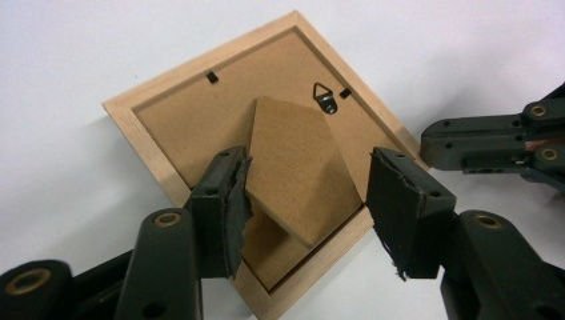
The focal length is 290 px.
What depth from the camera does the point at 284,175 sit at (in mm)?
94

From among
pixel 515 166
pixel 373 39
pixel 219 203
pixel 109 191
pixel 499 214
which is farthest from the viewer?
pixel 373 39

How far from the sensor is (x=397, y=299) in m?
0.16

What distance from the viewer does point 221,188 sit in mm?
75

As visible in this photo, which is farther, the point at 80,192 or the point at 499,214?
the point at 499,214

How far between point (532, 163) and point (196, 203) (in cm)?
13.5

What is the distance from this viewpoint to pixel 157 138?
0.13 metres

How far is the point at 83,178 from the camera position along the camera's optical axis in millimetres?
146

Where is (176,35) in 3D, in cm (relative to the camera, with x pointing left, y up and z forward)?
(6.9, 8.1, 18.6)

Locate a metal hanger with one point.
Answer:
[325,96]

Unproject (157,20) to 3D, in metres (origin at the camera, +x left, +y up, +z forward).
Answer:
(0.081, 0.091, 0.188)

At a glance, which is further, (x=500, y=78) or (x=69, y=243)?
(x=500, y=78)

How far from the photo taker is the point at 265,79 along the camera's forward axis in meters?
0.16

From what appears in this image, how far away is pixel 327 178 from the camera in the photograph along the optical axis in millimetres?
97

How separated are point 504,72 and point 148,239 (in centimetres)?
29.2

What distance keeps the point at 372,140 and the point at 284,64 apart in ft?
0.21

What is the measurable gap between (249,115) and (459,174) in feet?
0.48

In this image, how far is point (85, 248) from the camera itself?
0.446 ft
